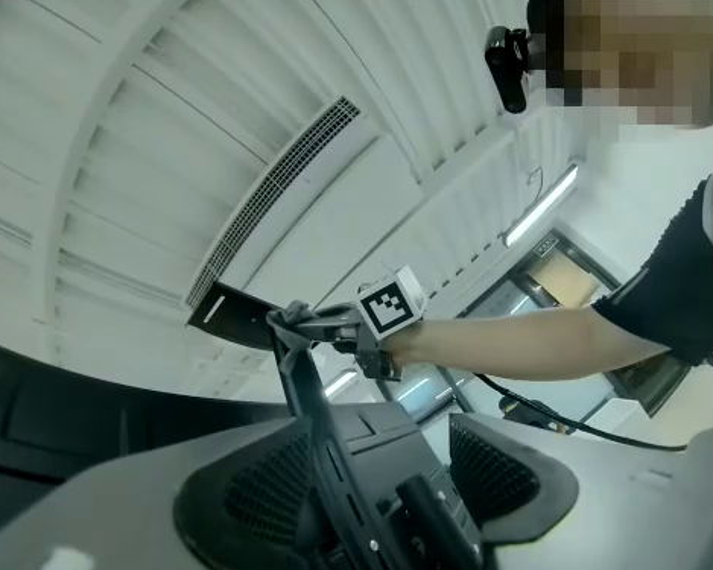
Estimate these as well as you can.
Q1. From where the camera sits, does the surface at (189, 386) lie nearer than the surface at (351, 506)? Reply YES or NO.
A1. NO.

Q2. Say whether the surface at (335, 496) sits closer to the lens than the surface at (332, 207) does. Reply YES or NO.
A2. YES.

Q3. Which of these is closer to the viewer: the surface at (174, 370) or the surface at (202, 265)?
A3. surface at (202, 265)

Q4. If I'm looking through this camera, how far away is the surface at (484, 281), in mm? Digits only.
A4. 2820

